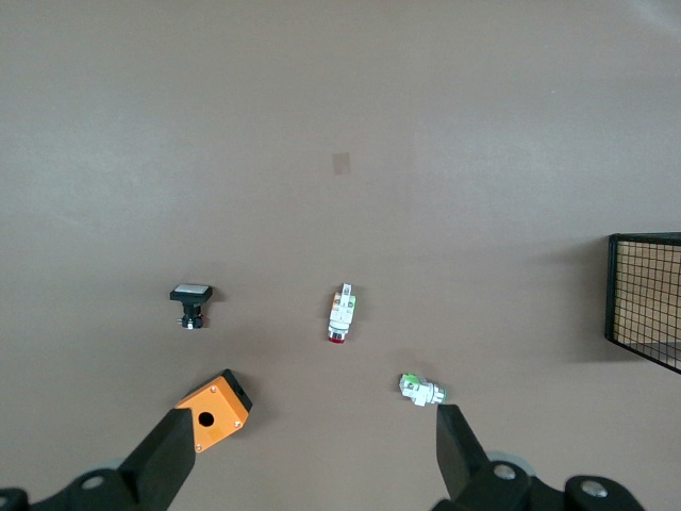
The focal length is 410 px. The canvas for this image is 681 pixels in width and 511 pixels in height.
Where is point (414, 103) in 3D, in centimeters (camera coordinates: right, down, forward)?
(9.8, -21.7, 57.1)

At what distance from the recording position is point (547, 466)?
24.88 inches

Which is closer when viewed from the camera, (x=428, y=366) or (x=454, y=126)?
(x=454, y=126)

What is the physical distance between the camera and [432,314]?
23.84 inches

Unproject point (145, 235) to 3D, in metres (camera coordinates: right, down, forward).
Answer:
(-0.287, -0.035, 0.594)

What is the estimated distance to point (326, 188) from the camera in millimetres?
585

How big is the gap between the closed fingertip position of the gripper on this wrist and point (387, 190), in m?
0.457

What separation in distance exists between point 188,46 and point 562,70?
51.7 cm

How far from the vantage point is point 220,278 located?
0.601 meters

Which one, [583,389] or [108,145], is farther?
[583,389]

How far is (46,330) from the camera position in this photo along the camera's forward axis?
2.002ft

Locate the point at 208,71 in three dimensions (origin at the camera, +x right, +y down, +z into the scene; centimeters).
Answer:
(-18.8, -26.0, 56.7)

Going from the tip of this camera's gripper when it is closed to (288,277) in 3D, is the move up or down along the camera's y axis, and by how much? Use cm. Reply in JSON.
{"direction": "up", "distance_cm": 3.7}

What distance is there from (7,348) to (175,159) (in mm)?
384

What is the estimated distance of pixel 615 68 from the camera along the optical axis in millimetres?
565

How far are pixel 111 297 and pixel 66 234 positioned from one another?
0.110 metres

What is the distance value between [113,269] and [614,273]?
28.60 inches

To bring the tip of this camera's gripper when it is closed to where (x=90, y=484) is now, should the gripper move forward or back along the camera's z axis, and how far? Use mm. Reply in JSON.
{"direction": "back", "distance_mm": 63}

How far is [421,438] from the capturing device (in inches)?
24.70

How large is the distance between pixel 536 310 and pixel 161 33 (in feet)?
2.167

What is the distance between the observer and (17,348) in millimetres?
613

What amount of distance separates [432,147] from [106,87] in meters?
0.462

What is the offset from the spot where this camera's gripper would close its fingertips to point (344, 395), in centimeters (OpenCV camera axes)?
(1.1, 14.1, 45.6)

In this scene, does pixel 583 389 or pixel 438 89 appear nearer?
pixel 438 89

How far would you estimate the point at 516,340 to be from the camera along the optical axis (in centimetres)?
60.9
